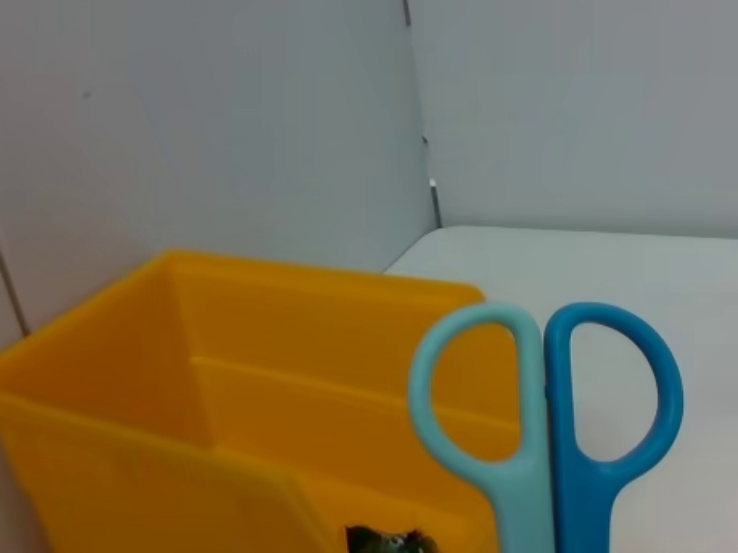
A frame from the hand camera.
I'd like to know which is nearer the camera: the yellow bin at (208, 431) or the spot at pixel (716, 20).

yellow bin at (208, 431)

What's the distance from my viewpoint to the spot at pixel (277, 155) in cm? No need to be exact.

61

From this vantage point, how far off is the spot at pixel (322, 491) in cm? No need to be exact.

50

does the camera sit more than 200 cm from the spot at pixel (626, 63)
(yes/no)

no

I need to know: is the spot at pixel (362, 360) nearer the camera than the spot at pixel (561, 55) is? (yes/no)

yes

